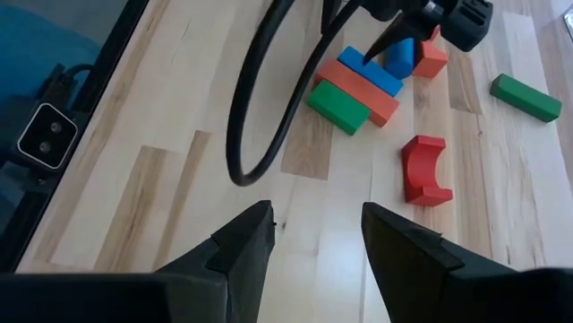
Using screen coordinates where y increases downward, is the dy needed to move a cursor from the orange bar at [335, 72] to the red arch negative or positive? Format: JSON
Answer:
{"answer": "positive"}
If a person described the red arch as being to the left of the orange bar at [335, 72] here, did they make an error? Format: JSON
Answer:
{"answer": "yes"}
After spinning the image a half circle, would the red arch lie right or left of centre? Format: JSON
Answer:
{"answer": "left"}
